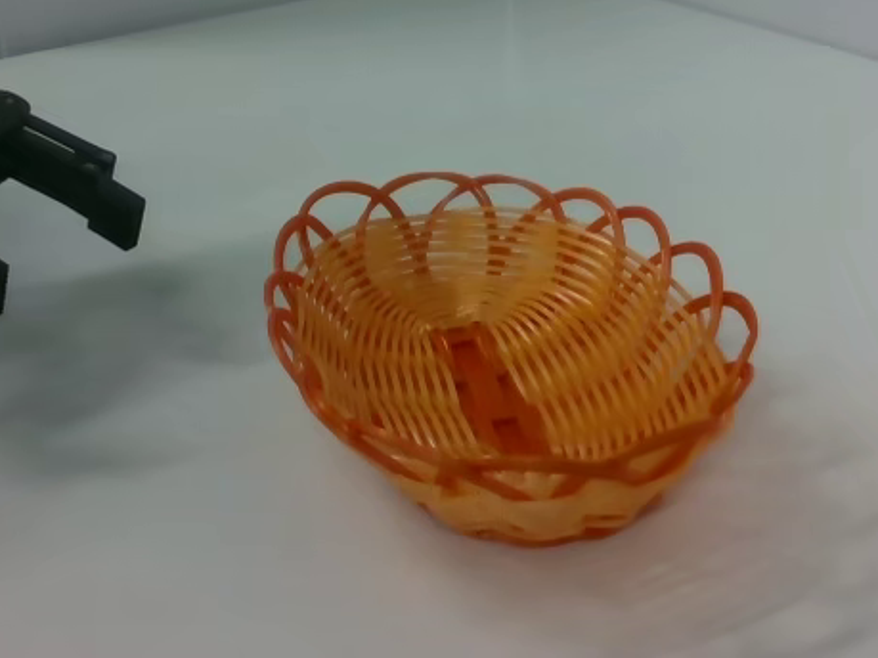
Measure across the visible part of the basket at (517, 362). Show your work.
True size: about 12.3 cm
Edges: (268, 321), (738, 396)
Apparent size = sqrt((738 - 268)^2 + (396 - 321)^2) = 476 px
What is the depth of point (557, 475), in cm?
25.9
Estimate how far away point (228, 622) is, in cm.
28.0
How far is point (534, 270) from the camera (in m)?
0.39
